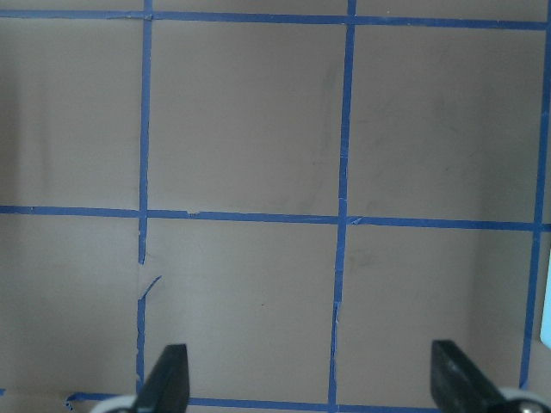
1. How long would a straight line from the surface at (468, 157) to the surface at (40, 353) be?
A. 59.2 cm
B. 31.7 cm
A
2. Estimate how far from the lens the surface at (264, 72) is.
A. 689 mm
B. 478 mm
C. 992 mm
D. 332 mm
B
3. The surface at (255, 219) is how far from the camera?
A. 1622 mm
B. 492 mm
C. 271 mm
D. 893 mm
B
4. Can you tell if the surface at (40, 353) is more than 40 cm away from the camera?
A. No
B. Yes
B
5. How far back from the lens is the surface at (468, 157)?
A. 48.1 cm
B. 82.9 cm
A
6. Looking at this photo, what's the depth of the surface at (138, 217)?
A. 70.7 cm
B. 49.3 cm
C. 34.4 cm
B
